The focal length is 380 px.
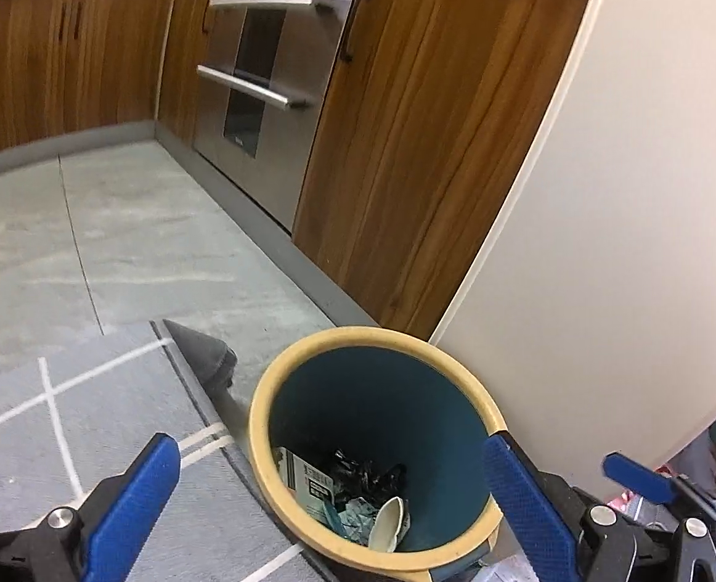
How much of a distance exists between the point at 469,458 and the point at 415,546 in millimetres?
128

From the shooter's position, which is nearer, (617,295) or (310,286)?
(617,295)

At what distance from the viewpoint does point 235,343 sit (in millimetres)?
692

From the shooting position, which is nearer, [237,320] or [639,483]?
[639,483]

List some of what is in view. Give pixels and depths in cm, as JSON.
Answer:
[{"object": "bin", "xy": [374, 406], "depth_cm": 46.1}]

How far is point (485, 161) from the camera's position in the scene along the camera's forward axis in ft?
1.541

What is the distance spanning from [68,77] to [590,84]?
5.226 feet

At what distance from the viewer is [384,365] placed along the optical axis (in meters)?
0.428

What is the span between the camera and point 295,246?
0.823 meters

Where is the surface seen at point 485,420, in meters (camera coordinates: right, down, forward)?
(0.139, 0.135, 0.373)

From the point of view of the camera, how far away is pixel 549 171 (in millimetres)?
314

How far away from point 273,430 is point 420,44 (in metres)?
0.553

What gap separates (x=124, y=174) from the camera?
1.118m

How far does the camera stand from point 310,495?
0.379 metres

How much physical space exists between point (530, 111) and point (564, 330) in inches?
10.74

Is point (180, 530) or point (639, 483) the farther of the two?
point (180, 530)

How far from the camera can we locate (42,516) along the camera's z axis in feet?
0.589

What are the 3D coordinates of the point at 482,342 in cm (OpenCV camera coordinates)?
(14.2, 5.6, 41.2)
